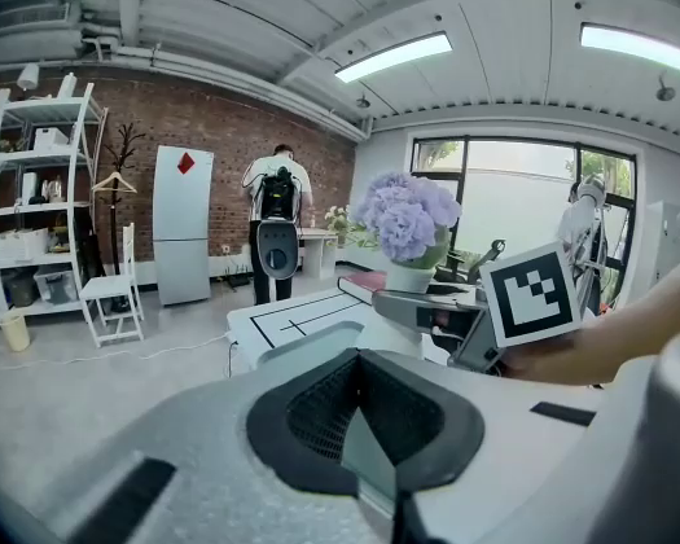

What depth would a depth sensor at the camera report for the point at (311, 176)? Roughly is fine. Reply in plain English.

Close to 2.9 m.

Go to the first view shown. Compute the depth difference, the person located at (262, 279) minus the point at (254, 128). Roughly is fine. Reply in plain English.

My estimate is -0.5 m.

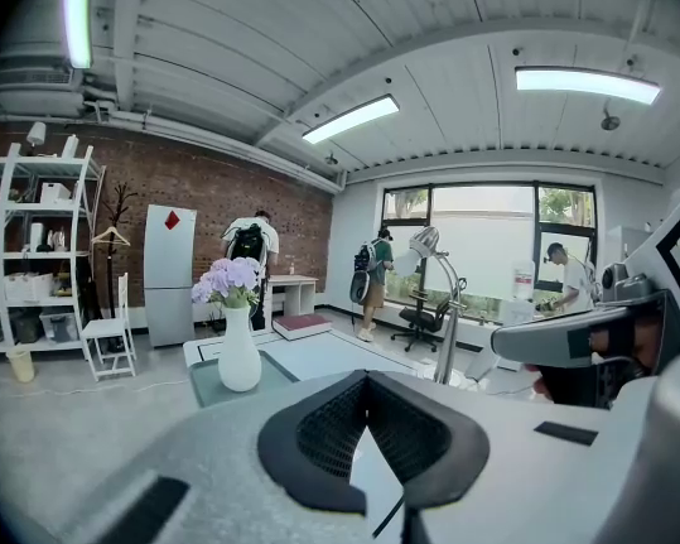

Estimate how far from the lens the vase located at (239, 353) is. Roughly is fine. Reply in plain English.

0.4 m.

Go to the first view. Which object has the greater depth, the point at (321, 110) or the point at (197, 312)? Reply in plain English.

My answer is the point at (321, 110).

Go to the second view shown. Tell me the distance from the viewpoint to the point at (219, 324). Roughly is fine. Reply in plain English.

That's 2.4 m.

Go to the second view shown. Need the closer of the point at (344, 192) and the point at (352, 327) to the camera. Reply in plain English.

The closer one is the point at (352, 327).

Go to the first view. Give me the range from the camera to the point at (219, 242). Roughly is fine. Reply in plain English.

Approximately 2.3 m.

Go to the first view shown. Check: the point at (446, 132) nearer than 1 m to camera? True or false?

False

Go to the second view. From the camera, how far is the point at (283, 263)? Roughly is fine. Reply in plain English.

Roughly 3.3 m from the viewpoint.

